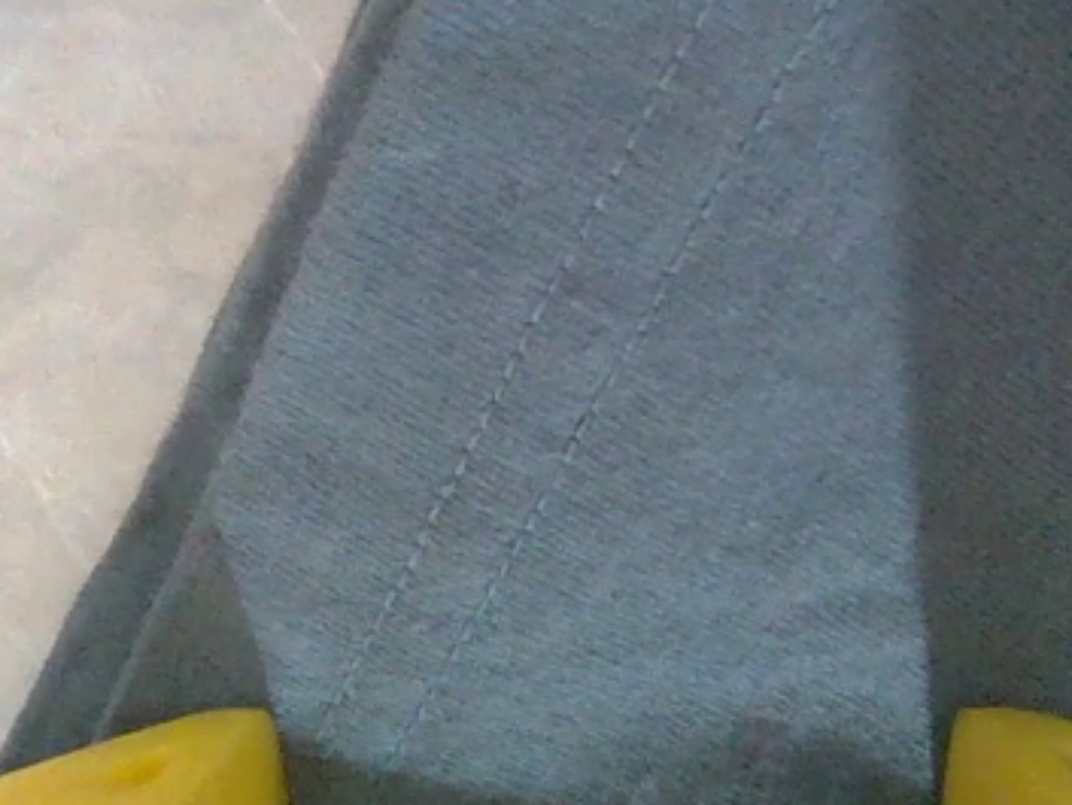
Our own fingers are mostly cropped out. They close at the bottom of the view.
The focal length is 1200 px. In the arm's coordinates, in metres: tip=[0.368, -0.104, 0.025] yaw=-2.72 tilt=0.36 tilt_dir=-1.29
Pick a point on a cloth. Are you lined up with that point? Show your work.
Cloth: at (930, 220)
Spot straight below the gripper: (615, 774)
Gap right in the image ~ 0.023 m
Gap up in the image ~ 0.043 m
Image right, in the arm's axes = (cos(yaw), sin(yaw)) = (cos(-2.72), sin(-2.72)) = (-0.912, -0.409)
Image up, in the arm's axes = (-sin(yaw), cos(yaw)) = (0.409, -0.912)
Move = gap right * image right + gap up * image up = 0.023 * (-0.912, -0.409) + 0.043 * (0.409, -0.912) = (-0.003, -0.049) m
Target = tip + move = (0.368, -0.104) + (-0.003, -0.049) = (0.365, -0.153) m
Length of the move = sqrt((-0.003)**2 + (-0.049)**2) = 0.049 m
Lined up (within 0.02 m)? 0.049 >= 0.02, so no
